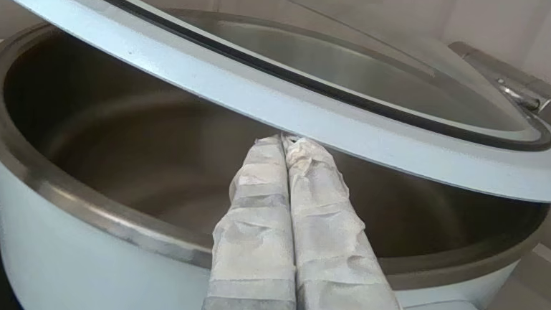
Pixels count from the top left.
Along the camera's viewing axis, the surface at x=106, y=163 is 14 in out.
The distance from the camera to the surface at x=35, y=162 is 7 in.
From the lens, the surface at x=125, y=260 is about 6 in away.
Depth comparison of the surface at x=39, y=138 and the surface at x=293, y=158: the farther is the surface at x=39, y=138.
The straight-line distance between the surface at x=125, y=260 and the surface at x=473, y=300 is 5 in.
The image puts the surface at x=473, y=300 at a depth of 7 in.
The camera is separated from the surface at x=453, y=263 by 7 in.
